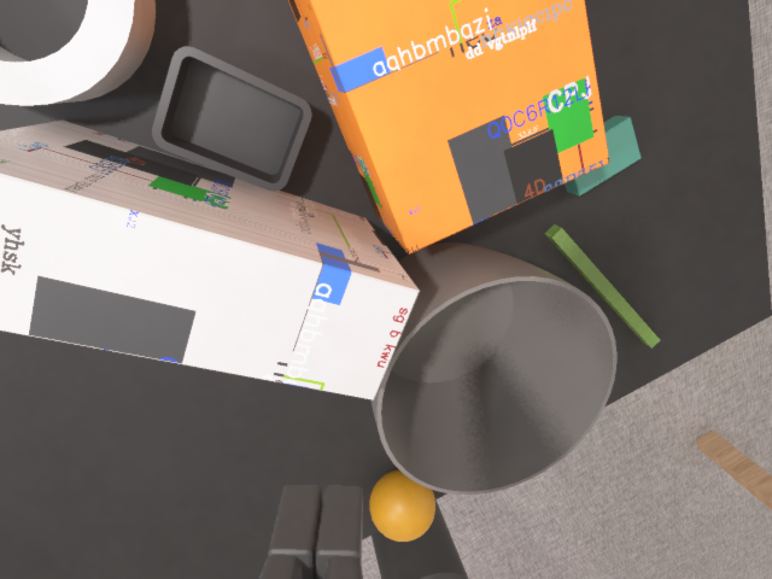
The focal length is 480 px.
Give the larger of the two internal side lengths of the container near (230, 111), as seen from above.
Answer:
0.066m
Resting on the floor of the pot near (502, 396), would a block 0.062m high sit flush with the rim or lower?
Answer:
yes
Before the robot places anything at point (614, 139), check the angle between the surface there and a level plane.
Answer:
0°
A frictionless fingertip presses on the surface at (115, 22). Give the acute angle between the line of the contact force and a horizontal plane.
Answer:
90°
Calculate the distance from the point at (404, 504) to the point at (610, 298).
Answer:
0.241m
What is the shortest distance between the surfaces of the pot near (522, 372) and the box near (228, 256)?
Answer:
0.011m
